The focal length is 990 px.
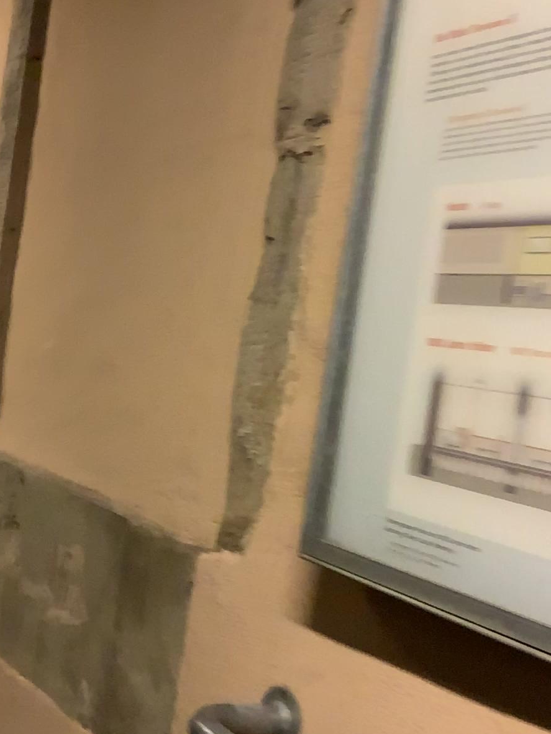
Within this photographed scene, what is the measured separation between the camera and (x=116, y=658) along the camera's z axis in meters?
1.83

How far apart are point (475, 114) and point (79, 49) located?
1.53 m

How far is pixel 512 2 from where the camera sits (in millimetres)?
1129

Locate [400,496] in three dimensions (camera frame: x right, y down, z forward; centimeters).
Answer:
(15, 15, 118)

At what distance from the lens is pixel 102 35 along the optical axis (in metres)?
2.32

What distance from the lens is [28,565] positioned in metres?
2.18

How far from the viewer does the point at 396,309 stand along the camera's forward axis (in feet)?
4.04

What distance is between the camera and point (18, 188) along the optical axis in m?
2.63

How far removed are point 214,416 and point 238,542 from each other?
0.82 feet

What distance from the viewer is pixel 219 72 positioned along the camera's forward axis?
6.13 feet

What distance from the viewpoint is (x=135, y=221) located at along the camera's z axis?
2085mm

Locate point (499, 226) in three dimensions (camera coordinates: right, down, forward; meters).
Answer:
(0.25, -0.16, 1.11)

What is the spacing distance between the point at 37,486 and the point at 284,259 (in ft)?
3.07

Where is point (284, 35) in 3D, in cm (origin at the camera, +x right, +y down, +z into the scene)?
(1, -56, 167)

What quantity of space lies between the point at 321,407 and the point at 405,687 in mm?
378

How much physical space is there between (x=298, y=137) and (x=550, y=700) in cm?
92

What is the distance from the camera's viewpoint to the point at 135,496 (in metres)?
1.93

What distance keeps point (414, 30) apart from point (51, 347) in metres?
1.37
